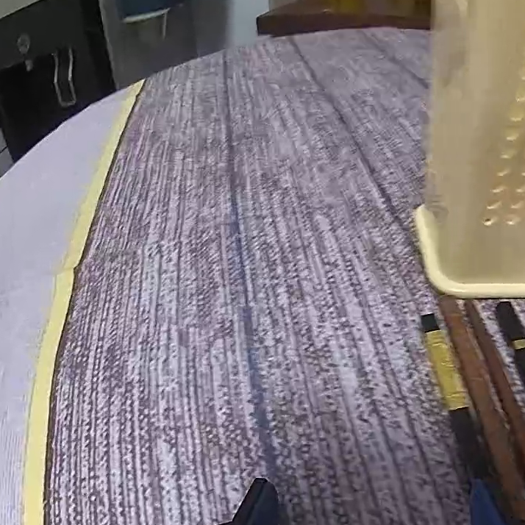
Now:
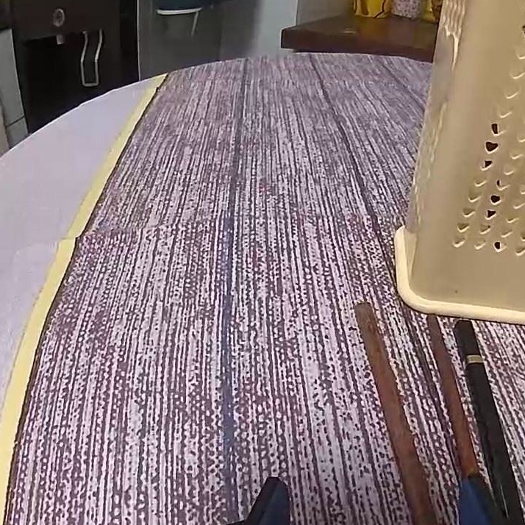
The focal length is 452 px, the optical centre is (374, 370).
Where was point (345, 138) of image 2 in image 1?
[342, 119]
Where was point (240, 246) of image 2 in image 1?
[251, 251]
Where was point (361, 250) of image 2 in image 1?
[381, 237]
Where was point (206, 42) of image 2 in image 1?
[180, 41]
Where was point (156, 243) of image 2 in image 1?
[160, 260]
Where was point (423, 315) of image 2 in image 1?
[460, 301]
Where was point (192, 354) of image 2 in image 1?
[217, 378]
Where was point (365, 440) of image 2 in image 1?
[419, 449]
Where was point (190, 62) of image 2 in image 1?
[167, 63]
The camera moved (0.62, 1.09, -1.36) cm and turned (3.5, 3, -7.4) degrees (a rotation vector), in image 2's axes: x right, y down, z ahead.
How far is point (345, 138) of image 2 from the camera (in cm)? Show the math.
Same point in image 1: (342, 119)
Lens distortion: too large to triangulate
Depth by eye ≈ 29.4 cm
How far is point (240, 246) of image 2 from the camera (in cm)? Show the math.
Same point in image 1: (251, 251)
Lens distortion: too large to triangulate
Depth by eye ≈ 20.7 cm
